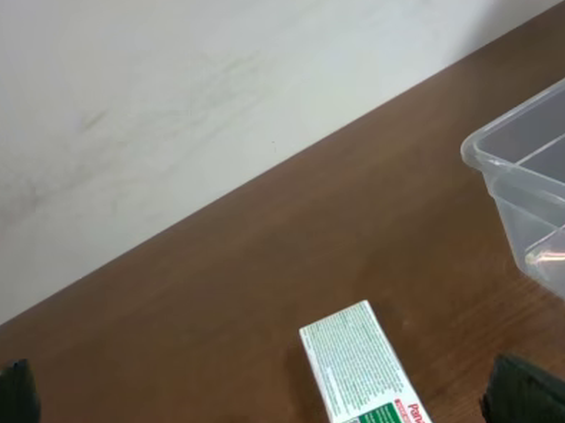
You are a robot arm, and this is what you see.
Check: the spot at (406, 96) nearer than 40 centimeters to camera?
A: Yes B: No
B
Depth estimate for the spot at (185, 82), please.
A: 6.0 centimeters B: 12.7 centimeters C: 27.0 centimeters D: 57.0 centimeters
D
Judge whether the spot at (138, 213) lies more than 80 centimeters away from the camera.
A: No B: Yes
A
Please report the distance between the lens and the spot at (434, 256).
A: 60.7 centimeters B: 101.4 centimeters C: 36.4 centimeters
C
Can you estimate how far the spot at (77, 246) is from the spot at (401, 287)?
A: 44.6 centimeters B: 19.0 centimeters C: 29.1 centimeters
A
